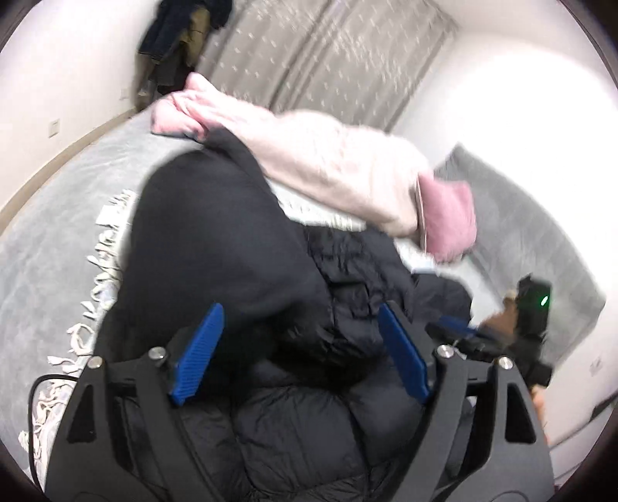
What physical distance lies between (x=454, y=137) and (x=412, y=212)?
1.535m

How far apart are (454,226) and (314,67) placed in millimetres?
1850

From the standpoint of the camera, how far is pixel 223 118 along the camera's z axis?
2.481ft

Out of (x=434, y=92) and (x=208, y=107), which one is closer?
(x=208, y=107)

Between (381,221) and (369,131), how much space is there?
46.0 cm

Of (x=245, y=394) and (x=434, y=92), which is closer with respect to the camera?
(x=245, y=394)

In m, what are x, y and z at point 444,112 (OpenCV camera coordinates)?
(1.444, -1.371, 1.833)

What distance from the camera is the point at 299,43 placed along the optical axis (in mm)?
1550

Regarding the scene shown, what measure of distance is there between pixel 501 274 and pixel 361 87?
208.2cm

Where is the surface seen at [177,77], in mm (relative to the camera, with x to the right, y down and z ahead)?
(-1040, -1419, 1419)

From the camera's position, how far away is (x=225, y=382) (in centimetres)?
21.1

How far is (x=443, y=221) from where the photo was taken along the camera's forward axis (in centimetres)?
91.2

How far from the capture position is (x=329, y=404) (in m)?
0.241

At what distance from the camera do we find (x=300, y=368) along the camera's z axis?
0.269 metres

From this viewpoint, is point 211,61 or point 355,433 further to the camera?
point 211,61

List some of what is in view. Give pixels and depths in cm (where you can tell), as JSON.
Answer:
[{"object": "black puffer jacket", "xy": [232, 250]}, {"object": "white fringed throw", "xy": [96, 263], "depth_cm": 26.0}]

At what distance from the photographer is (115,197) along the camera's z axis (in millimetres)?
367

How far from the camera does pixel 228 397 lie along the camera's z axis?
0.208 m
